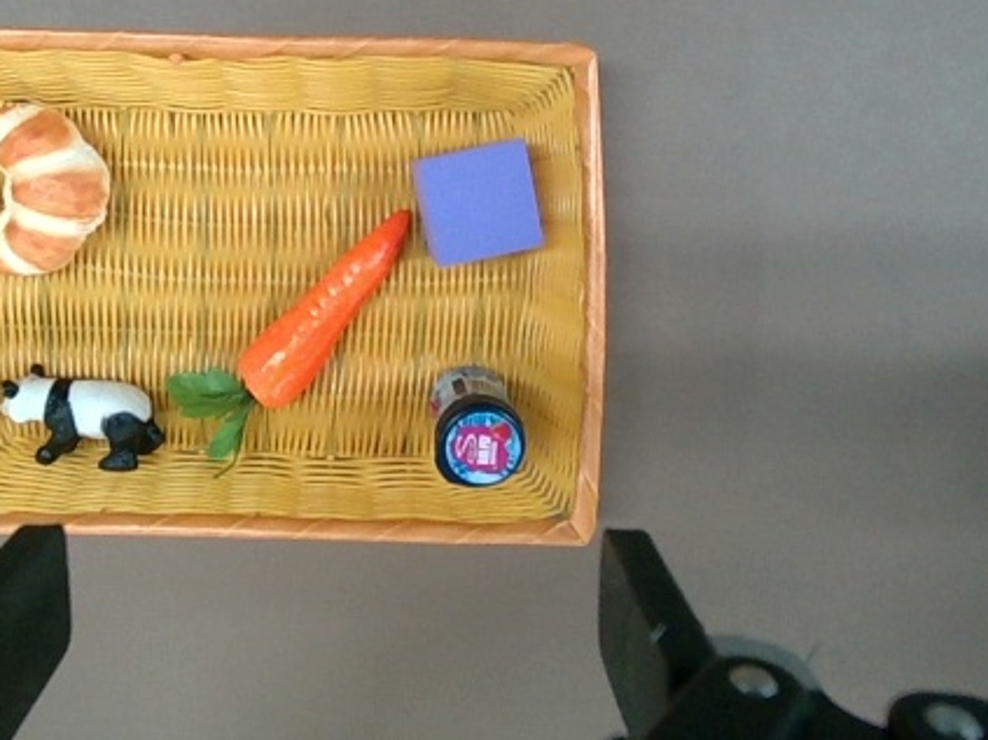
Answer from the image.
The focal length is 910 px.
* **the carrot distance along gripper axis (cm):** 36.1
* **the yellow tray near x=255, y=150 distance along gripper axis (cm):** 39.8
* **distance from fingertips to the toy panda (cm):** 41.0
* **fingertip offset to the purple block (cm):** right by 5.8 / up by 5.4 / forward by 33.7
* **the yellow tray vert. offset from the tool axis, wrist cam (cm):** up by 8.3
